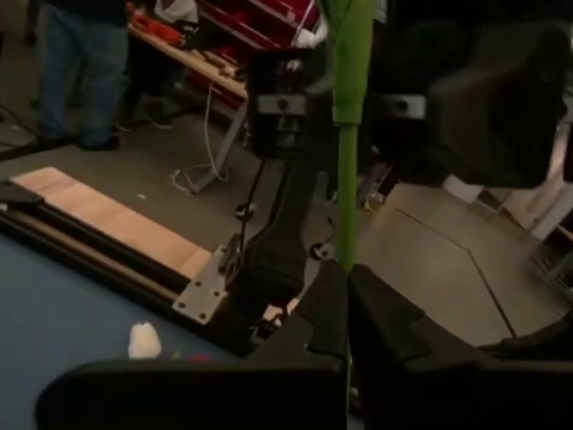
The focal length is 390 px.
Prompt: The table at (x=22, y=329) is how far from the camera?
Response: 42.1 cm.

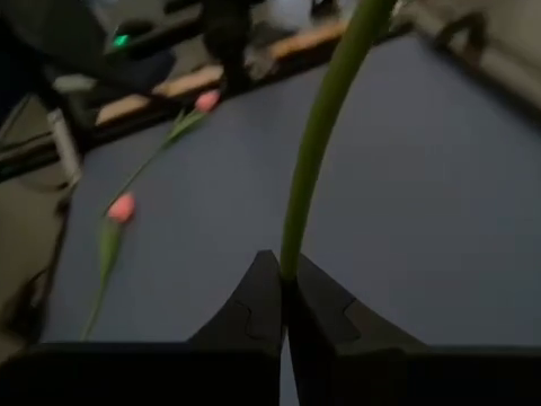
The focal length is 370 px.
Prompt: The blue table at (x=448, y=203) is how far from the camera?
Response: 45.7 cm.

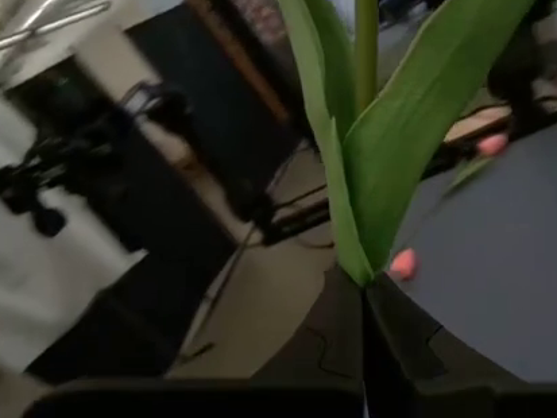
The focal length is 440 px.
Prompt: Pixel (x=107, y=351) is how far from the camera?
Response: 233.0 cm.

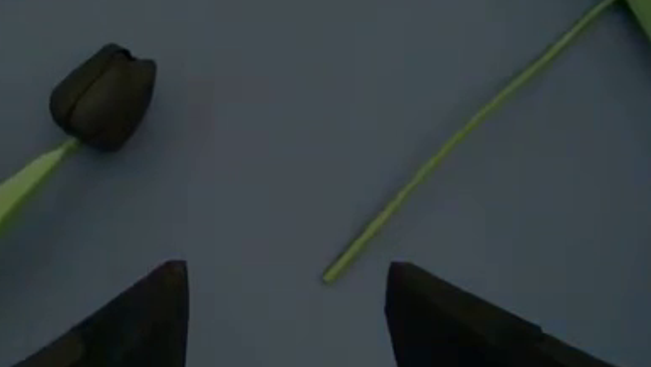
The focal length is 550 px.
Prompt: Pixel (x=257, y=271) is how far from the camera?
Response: 24.4 cm.

